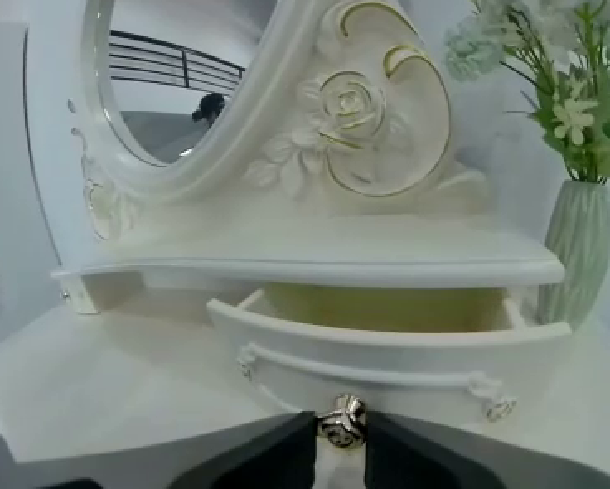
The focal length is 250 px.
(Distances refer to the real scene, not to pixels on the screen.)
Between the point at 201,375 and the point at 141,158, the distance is 37.2 cm.
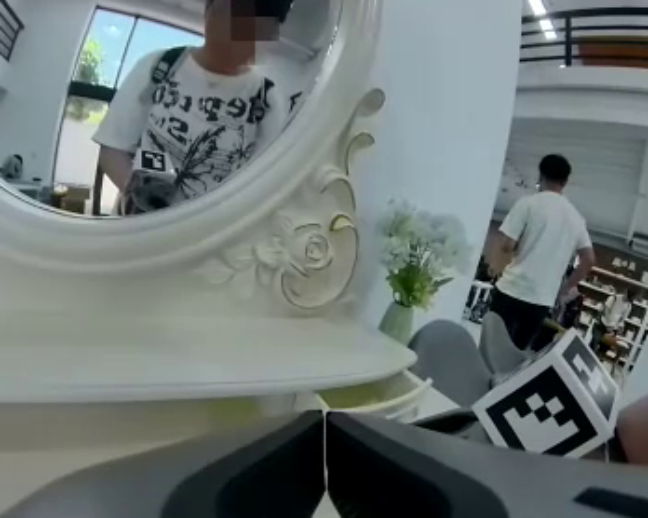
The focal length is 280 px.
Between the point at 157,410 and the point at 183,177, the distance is 24.7 cm.
